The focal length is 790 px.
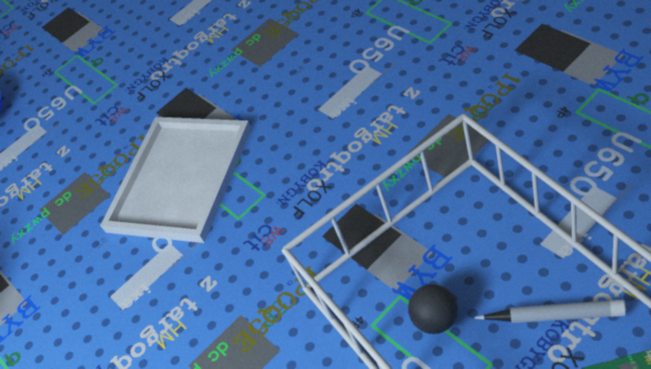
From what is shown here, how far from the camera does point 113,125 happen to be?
96.7cm

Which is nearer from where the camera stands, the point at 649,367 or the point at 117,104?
the point at 649,367

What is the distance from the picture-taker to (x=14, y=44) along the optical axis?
1130 millimetres

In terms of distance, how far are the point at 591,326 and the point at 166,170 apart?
48.3 cm

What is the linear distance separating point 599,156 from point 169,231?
43.6 centimetres

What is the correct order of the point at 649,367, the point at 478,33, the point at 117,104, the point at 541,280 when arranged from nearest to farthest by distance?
the point at 649,367 < the point at 541,280 < the point at 478,33 < the point at 117,104

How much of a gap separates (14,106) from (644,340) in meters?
0.812

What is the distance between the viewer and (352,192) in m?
0.808

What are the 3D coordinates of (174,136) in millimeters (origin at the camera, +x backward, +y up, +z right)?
(-923, 56, -176)

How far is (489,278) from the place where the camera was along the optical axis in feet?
2.324

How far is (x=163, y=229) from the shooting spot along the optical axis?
2.709 feet

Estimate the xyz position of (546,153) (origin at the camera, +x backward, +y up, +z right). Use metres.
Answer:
(-0.776, 0.031, 0.217)

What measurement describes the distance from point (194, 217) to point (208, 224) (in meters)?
0.023

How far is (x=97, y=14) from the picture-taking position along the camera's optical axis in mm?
1122

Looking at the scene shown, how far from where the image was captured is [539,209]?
725 millimetres

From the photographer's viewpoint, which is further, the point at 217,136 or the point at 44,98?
the point at 44,98

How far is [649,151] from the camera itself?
74.6 cm
